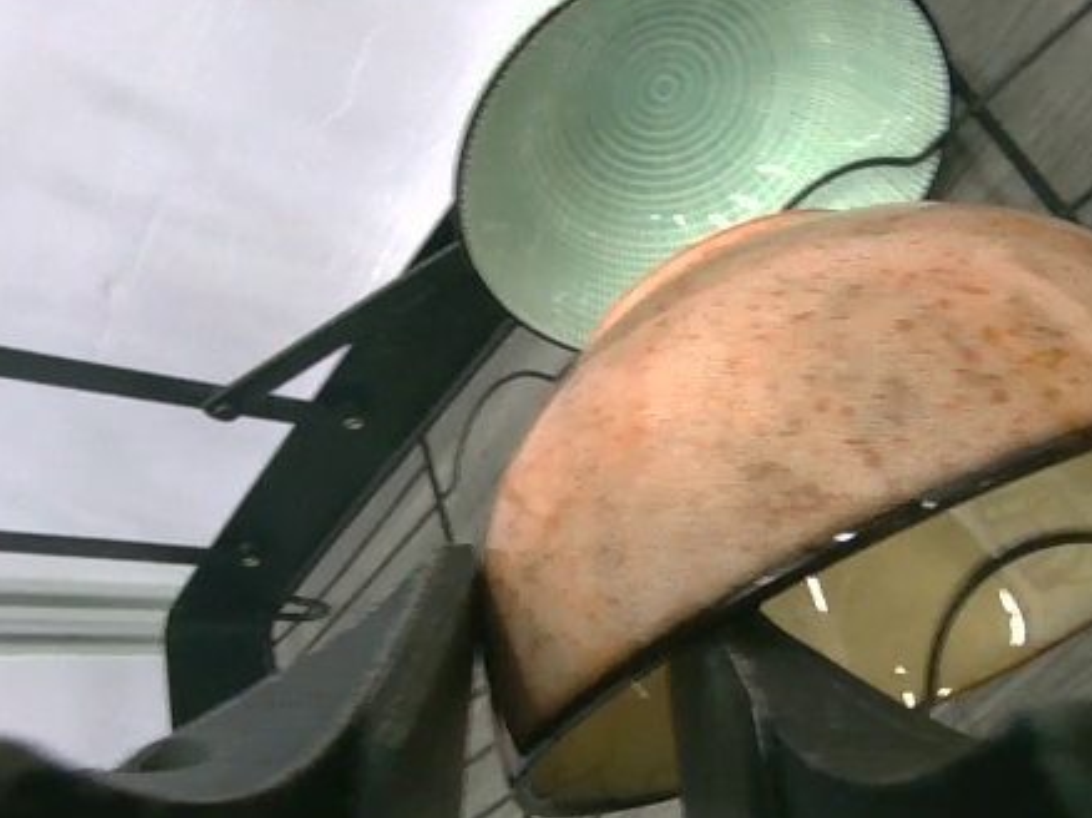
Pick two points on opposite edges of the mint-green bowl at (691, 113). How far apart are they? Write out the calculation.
Actual size ≈ 10.3 cm
Edges: (455, 202), (914, 0)
Apparent size = √((914 - 455)² + (202 - 0)²) = 501 px
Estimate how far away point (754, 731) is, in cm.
8.2
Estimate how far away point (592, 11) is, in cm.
18.8
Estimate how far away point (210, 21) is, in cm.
35.4
